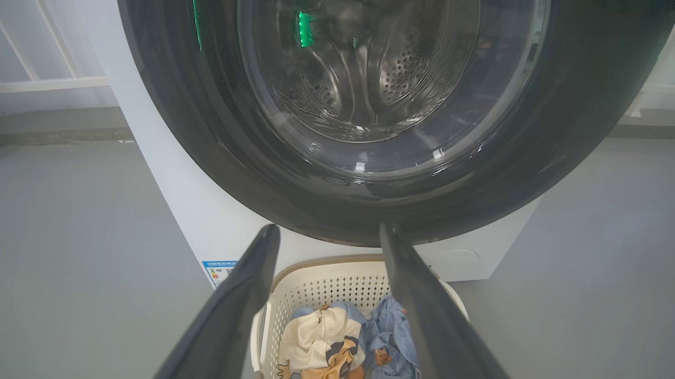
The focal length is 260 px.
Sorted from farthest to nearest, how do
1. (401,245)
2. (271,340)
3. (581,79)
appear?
(271,340) → (581,79) → (401,245)

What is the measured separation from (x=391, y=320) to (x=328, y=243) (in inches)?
6.40

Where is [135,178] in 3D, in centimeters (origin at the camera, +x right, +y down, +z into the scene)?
(-66.8, -1.0, 85.9)

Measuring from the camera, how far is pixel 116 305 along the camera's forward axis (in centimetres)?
51.2

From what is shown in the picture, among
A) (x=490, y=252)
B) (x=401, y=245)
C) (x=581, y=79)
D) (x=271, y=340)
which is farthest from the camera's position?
(x=490, y=252)

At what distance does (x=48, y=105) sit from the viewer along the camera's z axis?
1.040m

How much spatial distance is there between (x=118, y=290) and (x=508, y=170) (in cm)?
75.1

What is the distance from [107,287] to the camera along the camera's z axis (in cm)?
54.4

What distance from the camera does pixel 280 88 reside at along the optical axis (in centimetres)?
30.4

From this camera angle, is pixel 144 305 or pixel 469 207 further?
pixel 144 305

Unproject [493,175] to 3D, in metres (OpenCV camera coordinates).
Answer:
(0.197, -0.008, 0.324)

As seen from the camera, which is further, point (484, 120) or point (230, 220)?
point (230, 220)

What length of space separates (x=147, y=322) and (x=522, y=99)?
2.293 feet

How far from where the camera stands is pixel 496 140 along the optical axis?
0.307 metres

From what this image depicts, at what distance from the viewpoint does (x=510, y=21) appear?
25.9cm

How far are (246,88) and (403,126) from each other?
0.673ft

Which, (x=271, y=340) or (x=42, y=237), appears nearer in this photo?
(x=271, y=340)

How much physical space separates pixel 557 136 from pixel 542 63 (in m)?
0.085

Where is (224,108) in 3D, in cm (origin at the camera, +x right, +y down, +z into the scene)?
(-11.6, -7.7, 27.2)

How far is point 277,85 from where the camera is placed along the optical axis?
299mm

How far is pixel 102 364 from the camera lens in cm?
42.5

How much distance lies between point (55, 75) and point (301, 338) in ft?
4.344

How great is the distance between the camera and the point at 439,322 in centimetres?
6.6
